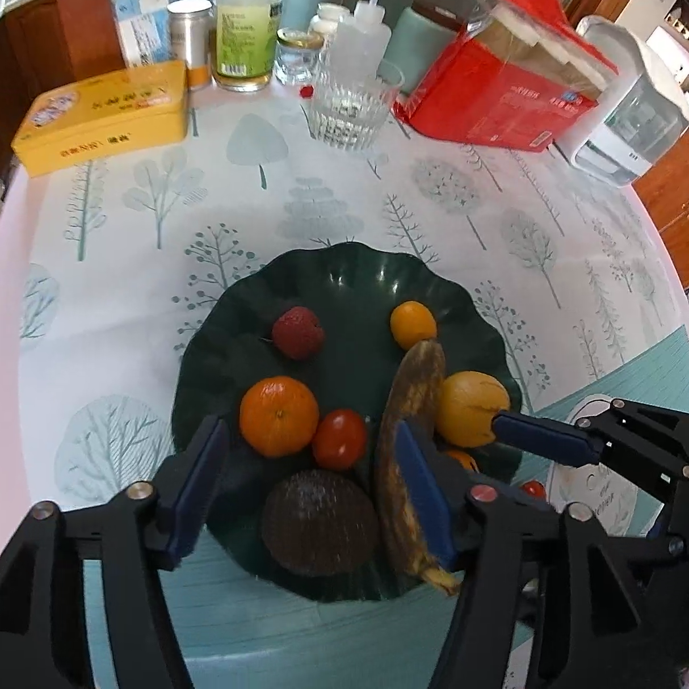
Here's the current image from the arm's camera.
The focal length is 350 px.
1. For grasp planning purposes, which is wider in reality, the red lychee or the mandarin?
mandarin
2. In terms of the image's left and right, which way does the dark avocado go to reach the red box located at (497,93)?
right
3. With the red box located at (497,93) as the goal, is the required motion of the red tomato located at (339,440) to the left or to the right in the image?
right
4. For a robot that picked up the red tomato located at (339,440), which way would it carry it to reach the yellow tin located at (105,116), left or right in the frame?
left
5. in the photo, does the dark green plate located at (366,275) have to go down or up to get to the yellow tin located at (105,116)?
up
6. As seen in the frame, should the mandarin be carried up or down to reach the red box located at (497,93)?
up
